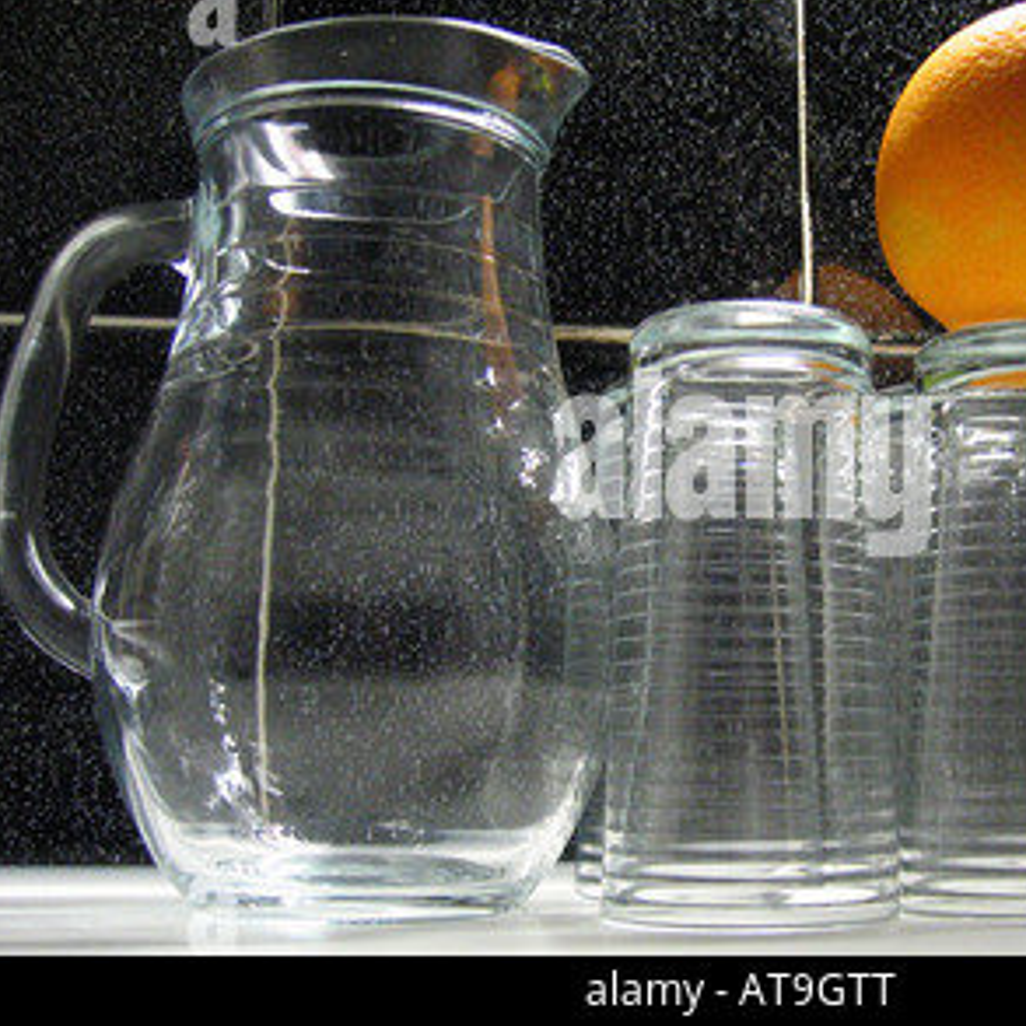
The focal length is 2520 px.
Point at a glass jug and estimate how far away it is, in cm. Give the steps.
Pixel: (337, 488)
Edge pixels: (323, 915), (351, 19)
Size in pixels = sqrt((351 - 323)^2 + (915 - 19)^2) = 896 px
Actual size: about 19.1 cm
Depth = focal length * actual size / size in pixels = 2520 * 19.1 / 896 = 53.7 cm
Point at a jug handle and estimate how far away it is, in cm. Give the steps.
Pixel: (43, 418)
Edge pixels: (22, 625), (103, 215)
Size in pixels = sqrt((103 - 22)^2 + (625 - 215)^2) = 418 px
Actual size: about 9.6 cm
Depth = focal length * actual size / size in pixels = 2520 * 9.6 / 418 = 57.9 cm
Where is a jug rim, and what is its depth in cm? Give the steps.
Pixel: (393, 71)
Edge pixels: (194, 71), (586, 71)
Size in pixels = 586 - 194 = 392 px
Actual size: about 8.6 cm
Depth = focal length * actual size / size in pixels = 2520 * 8.6 / 392 = 55.3 cm
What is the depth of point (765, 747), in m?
0.523
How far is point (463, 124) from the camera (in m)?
0.560
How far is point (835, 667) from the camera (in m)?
0.533
